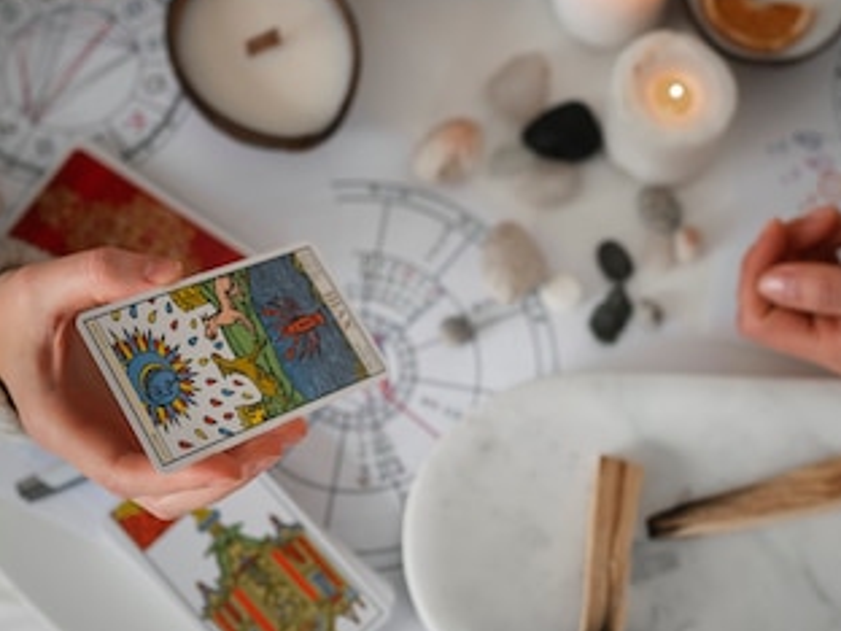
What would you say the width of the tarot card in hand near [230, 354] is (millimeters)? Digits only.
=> 67
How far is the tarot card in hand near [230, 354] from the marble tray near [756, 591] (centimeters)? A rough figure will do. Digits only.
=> 26
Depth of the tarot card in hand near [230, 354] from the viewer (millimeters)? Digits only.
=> 647
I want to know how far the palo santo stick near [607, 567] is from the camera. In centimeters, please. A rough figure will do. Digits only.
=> 73
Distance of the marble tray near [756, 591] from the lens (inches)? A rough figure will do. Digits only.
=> 29
